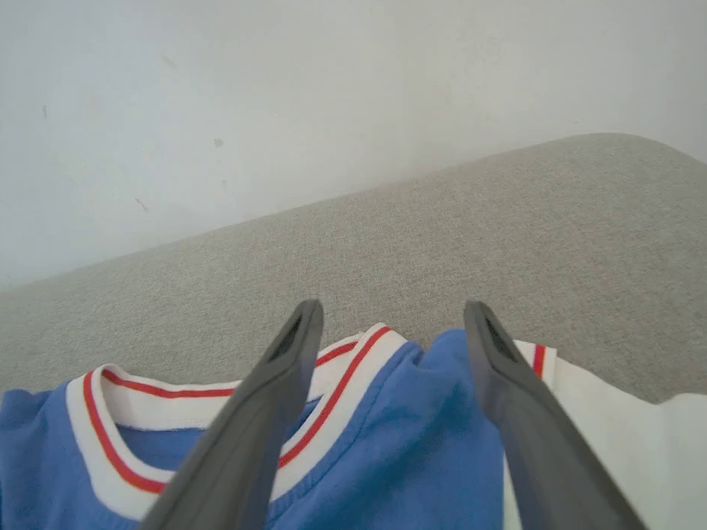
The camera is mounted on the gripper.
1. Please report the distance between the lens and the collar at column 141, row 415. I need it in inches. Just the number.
7.9
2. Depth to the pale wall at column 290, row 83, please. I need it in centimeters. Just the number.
39.8
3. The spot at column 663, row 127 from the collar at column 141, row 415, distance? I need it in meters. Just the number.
0.630
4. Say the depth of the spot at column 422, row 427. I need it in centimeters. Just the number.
14.2
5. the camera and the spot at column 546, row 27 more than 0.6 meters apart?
No
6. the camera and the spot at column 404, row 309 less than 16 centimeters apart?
No
